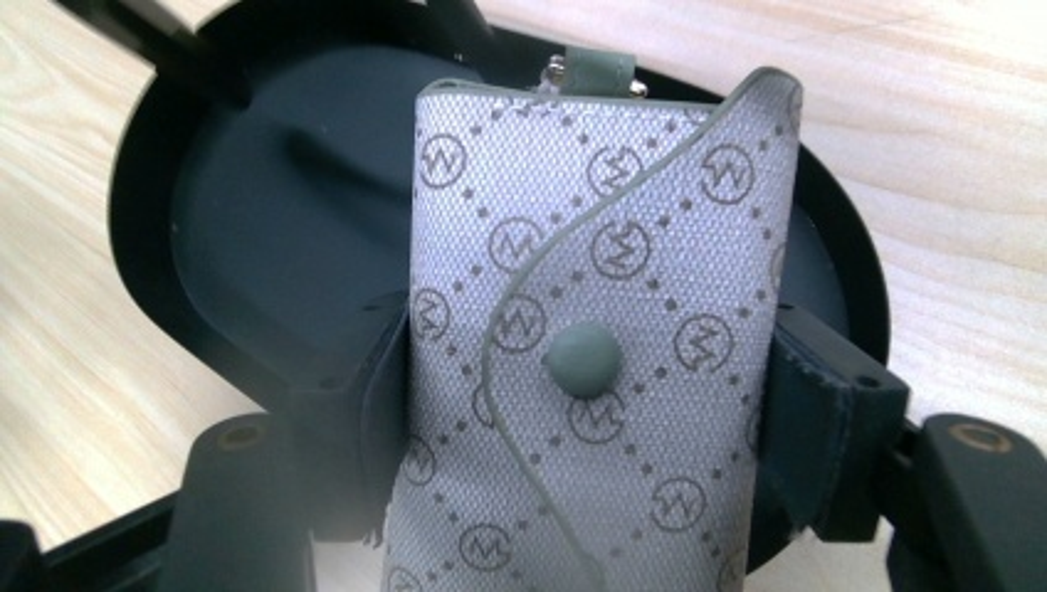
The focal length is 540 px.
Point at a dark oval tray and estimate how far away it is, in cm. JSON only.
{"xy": [233, 235], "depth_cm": 23.8}
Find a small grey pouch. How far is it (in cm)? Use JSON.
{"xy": [593, 344], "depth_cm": 6.6}
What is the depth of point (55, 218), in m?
0.276
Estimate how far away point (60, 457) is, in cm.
24.0
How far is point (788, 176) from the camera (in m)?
0.069
